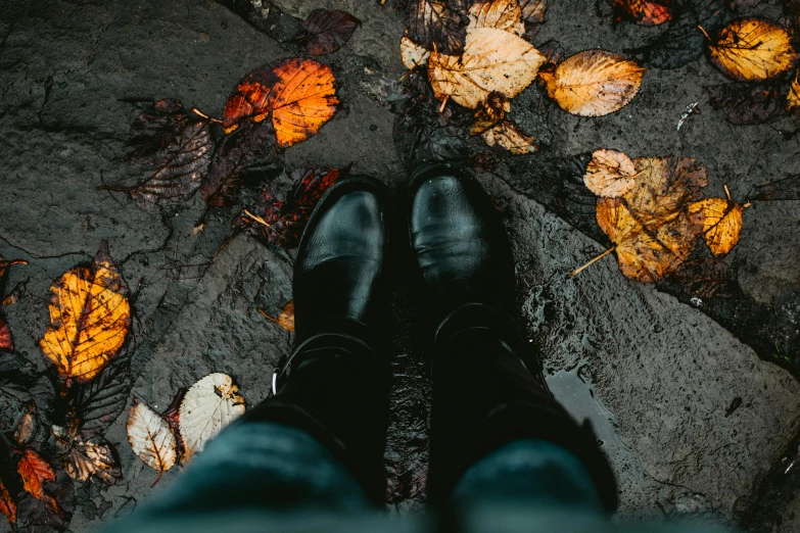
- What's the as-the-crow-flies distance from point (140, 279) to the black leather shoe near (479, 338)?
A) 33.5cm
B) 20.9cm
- A) 33.5cm
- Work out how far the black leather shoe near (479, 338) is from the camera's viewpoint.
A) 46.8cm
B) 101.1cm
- A) 46.8cm
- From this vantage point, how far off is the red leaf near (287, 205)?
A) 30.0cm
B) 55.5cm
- B) 55.5cm
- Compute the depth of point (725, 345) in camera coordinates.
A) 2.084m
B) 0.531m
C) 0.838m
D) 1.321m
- B) 0.531m
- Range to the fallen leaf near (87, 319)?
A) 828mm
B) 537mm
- B) 537mm
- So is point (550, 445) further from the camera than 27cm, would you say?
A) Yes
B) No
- A) Yes
